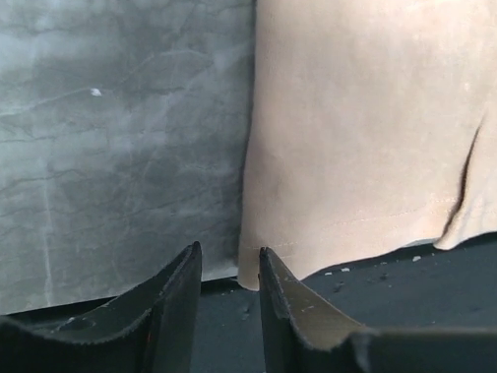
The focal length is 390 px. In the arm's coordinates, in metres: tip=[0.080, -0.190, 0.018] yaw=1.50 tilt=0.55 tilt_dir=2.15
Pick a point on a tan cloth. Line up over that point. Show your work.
Tan cloth: pixel (406, 116)
Where the gripper would land: (217, 237)
Error right in the picture ≈ 0.087 m
Error up in the picture ≈ 0.040 m
Picture right, in the arm's axes = (cos(yaw), sin(yaw)) = (cos(1.50), sin(1.50)) = (0.071, 0.997)
Picture up, in the arm's axes = (-sin(yaw), cos(yaw)) = (-0.997, 0.071)
Move = error right · picture right + error up · picture up = 0.087 · (0.071, 0.997) + 0.040 · (-0.997, 0.071) = (-0.034, 0.090) m
New position = tip + move = (0.080, -0.190) + (-0.034, 0.090) = (0.046, -0.100) m
Length of the move = √((-0.034)² + 0.090²) = 0.096 m
Lined up to begin with (within 0.02 m)? 0.096 ≥ 0.02, so no
